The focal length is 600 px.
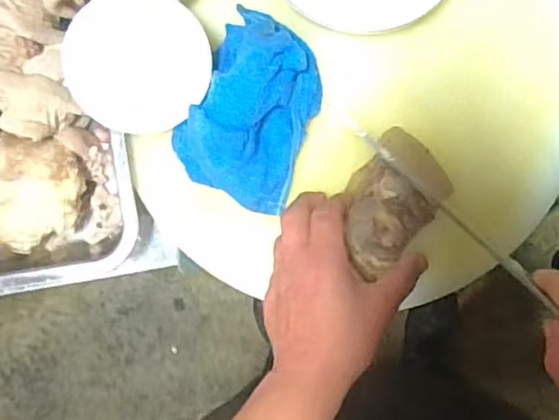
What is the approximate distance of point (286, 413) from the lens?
15.28 inches

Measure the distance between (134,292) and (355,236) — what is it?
3.285 feet

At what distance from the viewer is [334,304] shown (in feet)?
1.38

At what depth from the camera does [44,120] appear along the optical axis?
21.29 inches

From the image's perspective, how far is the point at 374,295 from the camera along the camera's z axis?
1.422ft

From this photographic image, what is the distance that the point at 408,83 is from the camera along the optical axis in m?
0.52

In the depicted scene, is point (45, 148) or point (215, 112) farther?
point (45, 148)

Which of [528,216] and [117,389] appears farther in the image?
[117,389]

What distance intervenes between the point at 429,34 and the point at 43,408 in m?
1.27

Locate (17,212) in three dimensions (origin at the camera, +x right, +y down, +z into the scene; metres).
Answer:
(-0.221, 0.001, 0.550)

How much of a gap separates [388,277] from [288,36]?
0.22 m

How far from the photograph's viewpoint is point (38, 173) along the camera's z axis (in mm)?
540

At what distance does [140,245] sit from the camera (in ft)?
1.87

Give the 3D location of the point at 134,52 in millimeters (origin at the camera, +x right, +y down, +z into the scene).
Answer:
(-113, -126, 495)

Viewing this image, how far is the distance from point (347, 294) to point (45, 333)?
3.754 ft

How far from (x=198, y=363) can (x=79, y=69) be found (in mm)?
979

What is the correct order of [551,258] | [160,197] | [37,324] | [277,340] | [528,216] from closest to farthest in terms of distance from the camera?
[277,340] < [528,216] < [160,197] < [551,258] < [37,324]

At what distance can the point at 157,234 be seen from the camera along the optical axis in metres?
0.57

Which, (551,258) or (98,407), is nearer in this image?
(551,258)

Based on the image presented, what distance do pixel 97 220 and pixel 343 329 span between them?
0.28 m

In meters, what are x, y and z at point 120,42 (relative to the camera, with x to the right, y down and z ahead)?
(-0.123, -0.133, 0.491)

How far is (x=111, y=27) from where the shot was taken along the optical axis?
0.49 meters

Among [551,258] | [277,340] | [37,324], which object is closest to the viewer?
[277,340]
